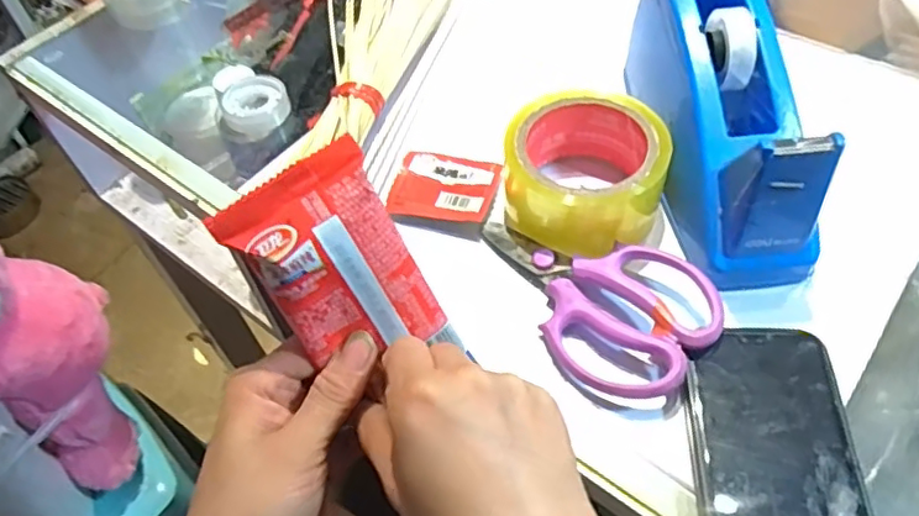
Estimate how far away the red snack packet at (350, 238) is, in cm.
28.0
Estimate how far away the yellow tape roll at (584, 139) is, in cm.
44.2
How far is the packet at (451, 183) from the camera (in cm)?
47.4
